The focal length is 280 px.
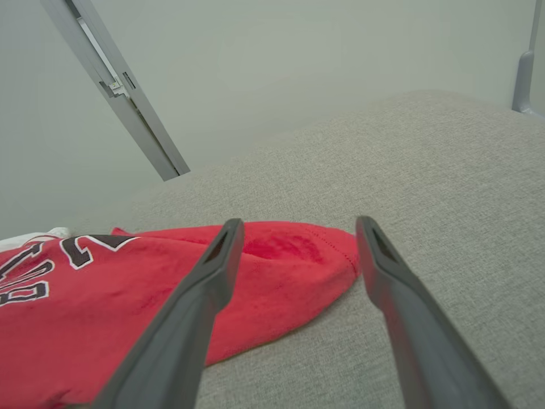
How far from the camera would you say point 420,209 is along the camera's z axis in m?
0.22

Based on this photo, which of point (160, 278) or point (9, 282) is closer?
point (160, 278)

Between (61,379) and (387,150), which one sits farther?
(387,150)

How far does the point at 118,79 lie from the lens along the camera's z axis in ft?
1.99

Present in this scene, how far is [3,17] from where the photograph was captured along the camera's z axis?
0.52 m

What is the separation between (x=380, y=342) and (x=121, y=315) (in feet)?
0.55

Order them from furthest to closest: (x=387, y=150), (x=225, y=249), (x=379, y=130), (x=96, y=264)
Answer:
(x=379, y=130), (x=387, y=150), (x=96, y=264), (x=225, y=249)

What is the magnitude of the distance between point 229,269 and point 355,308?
0.389 feet

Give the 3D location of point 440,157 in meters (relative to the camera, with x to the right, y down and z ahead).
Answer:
(0.165, -0.046, 0.262)

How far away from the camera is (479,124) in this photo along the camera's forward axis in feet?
0.94

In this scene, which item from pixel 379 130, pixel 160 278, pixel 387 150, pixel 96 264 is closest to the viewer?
pixel 160 278

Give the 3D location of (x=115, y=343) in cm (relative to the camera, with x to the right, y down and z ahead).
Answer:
(-10.1, 9.0, 18.4)

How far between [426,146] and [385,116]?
0.351ft

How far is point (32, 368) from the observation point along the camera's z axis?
18.1 centimetres

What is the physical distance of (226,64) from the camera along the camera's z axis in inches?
24.12

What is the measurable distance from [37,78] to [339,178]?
2.181 feet

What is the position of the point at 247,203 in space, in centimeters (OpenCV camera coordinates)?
(-2.6, -0.1, 30.1)

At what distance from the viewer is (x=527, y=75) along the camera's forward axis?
2.301ft

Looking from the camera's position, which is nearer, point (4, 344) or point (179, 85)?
point (4, 344)

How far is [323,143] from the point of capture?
359mm

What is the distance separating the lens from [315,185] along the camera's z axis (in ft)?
0.94

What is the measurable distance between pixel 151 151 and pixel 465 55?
820mm

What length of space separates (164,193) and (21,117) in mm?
484
